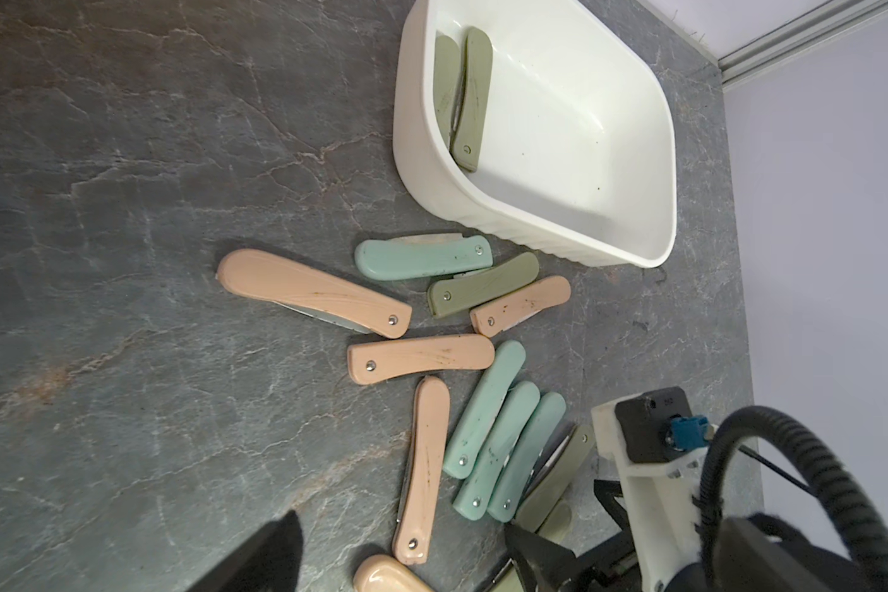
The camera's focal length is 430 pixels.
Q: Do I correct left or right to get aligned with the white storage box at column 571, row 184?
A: Easy: right.
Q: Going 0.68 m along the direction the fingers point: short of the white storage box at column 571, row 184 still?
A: no
